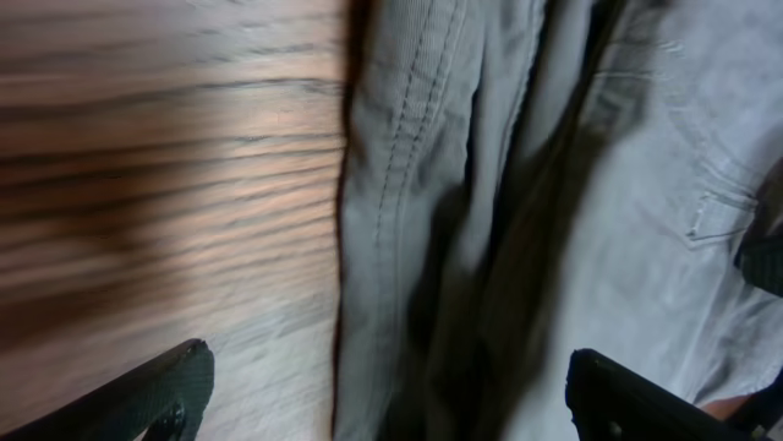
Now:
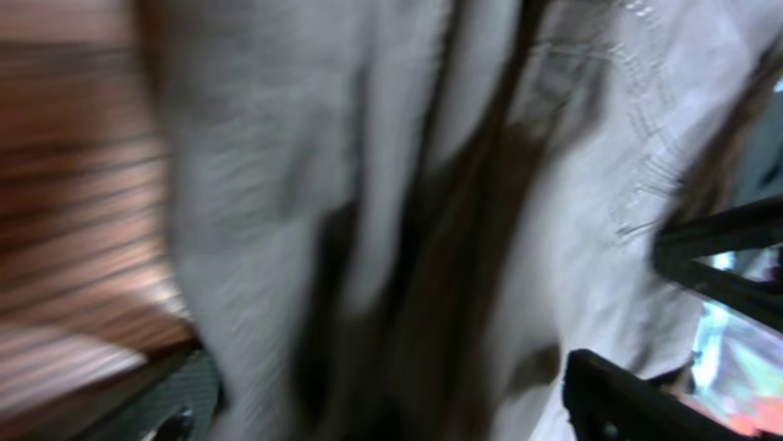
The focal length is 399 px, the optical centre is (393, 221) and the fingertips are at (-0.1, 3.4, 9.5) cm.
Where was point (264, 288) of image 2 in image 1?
[398, 239]
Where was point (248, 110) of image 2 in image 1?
[404, 115]
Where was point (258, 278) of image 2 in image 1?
[395, 231]
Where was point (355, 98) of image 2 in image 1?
[470, 111]
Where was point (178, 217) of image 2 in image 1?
[347, 187]
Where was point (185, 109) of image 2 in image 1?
[367, 113]
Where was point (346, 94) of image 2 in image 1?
[467, 107]
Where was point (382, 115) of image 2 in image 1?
[489, 121]
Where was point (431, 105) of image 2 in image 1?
[519, 117]
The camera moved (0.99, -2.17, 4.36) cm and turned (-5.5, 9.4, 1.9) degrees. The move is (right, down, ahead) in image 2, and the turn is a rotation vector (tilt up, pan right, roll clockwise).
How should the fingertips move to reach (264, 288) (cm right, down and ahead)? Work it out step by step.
Same point in image 1: (398, 239)
Lens distortion: small
Without the rotation = (398, 239) rotated by (5.5, -9.4, -1.9) degrees = (332, 201)
Shift in y = 201 - 288 = -87 px
Pixels from centre = 201 - 221 = -20 px
Depth = (focal length * move down - pixels from centre * move ahead) / shift = (399 * (-2.17) - (-20) * 4.36) / (-87) = (-865.83 - (-87.2)) / (-87) = -778.63 / (-87) = 8.9 cm
Right of the camera = (x - centre x) * depth / focal length = (264 - 393) * 8.9 / 399 = -2.9 cm
Down from the camera = (y - centre y) * depth / focal length = (288 - 221) * 8.9 / 399 = 1.5 cm
From the fingertips = (right, down, depth) - fingertips = (-2.9, 1.5, 8.9) - (-0.1, 3.4, 9.5) = (-2.8, -1.9, -0.6) cm
Between the fingers? no
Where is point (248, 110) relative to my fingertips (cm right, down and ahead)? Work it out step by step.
Same point in image 1: (404, 115)
Lens distortion: small
Without the rotation = (404, 115) rotated by (5.5, -9.4, -1.9) degrees = (333, 72)
Shift in x = 333 - 248 = 85 px
Pixels from centre = 333 - 393 = -60 px
Depth = (focal length * move right - pixels from centre * move ahead) / shift = (399 * 0.99 - (-60) * 4.36) / 85 = (395.01 - (-261.6)) / 85 = 656.61 / 85 = 7.7 cm
Right of the camera = (x - centre x) * depth / focal length = (248 - 393) * 7.7 / 399 = -2.8 cm
Down from the camera = (y - centre y) * depth / focal length = (110 - 221) * 7.7 / 399 = -2.1 cm
From the fingertips = (right, down, depth) - fingertips = (-2.8, -2.1, 7.7) - (-0.1, 3.4, 9.5) = (-2.7, -5.5, -1.8) cm
Between the fingers? no
